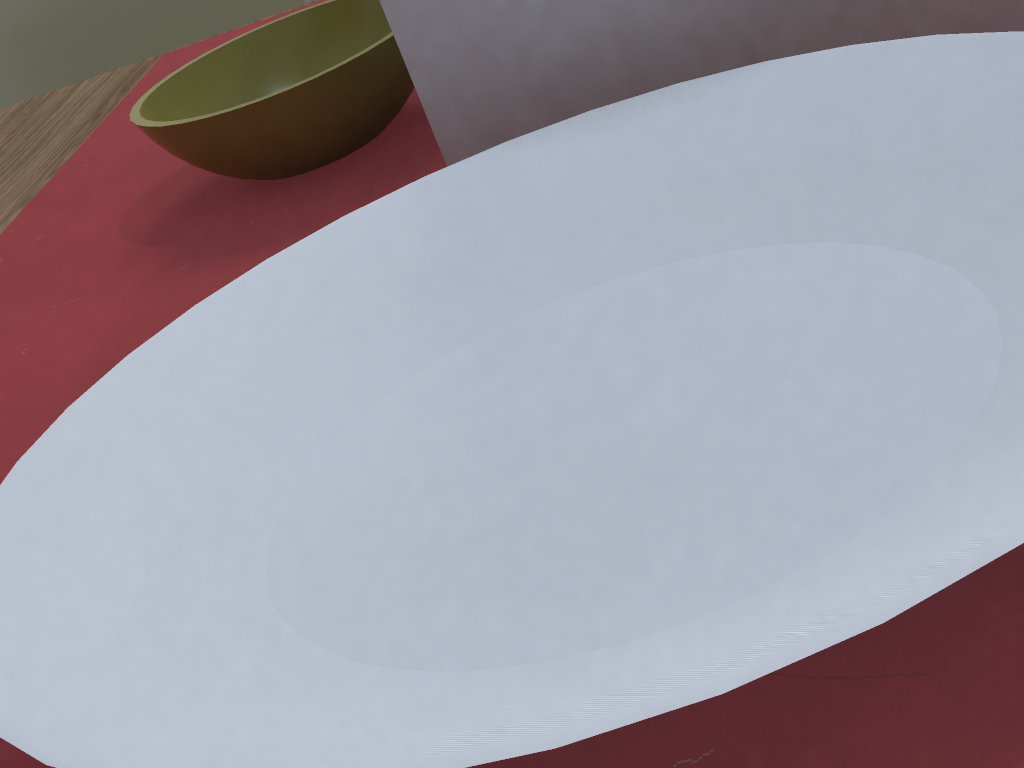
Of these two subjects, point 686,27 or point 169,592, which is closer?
point 169,592

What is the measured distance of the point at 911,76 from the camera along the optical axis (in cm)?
36.7

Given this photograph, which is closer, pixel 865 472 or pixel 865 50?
pixel 865 472

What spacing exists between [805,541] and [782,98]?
0.465 ft

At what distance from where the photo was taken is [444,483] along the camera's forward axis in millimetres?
323

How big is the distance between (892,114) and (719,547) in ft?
0.408

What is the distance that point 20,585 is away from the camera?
310 millimetres

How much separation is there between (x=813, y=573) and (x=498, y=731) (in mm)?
54

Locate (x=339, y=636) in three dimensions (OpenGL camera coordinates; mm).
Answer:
(-26, -38, -291)

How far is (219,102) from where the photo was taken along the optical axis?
570 mm

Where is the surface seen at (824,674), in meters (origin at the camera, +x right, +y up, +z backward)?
(0.040, -0.037, -0.246)

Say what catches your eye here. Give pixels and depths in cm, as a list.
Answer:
- plate (547, 434): 32.5 cm

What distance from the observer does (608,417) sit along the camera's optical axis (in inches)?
12.70

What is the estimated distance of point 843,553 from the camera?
0.847ft

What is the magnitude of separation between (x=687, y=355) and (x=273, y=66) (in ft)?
0.919

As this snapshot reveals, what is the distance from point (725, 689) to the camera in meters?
0.209

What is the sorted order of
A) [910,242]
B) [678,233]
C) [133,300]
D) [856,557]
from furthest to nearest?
[133,300] → [678,233] → [910,242] → [856,557]

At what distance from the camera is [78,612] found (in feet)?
0.996
